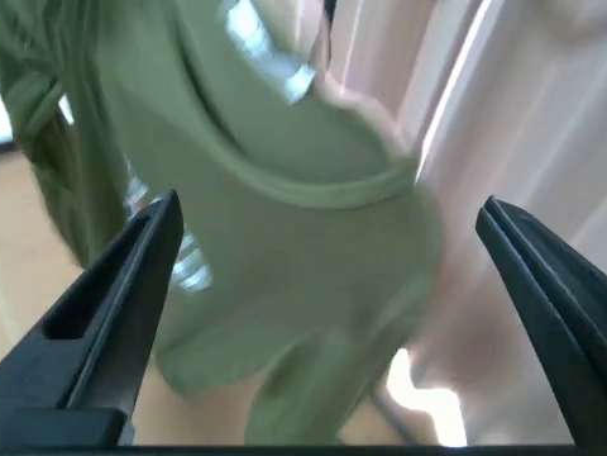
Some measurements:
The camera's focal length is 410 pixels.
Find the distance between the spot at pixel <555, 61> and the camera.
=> 53.3 cm.
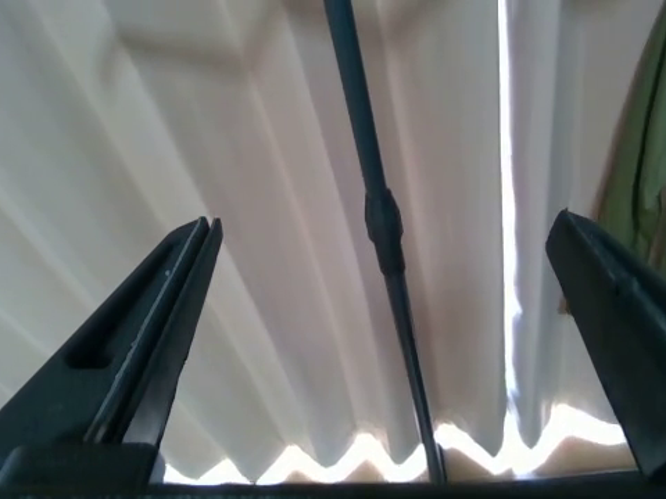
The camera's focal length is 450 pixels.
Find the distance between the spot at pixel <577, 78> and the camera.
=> 54.2 cm.
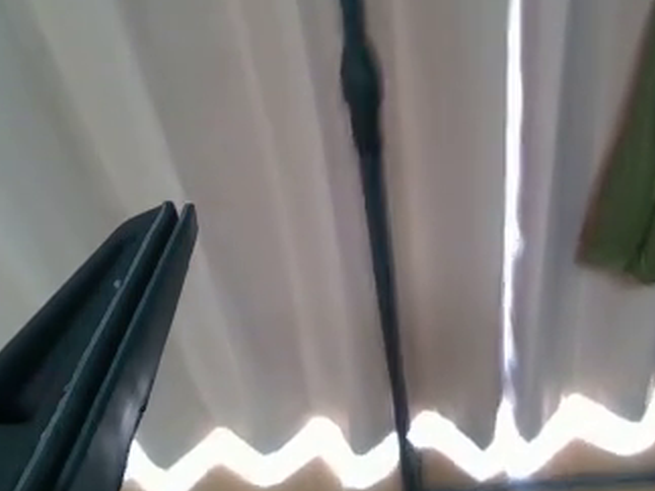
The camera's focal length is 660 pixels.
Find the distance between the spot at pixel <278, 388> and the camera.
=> 109.2 cm.
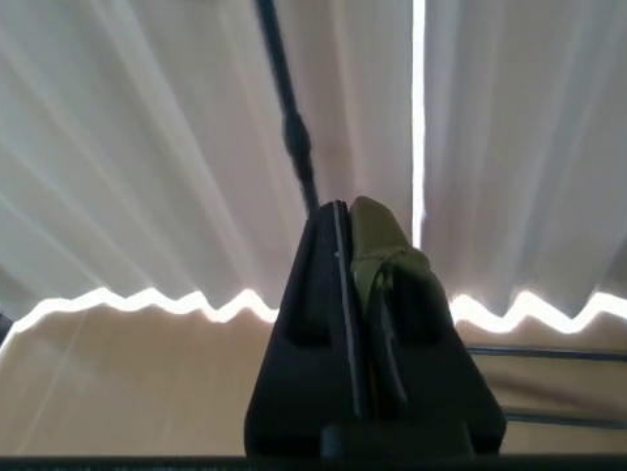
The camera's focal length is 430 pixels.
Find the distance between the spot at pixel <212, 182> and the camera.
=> 86.3 cm.
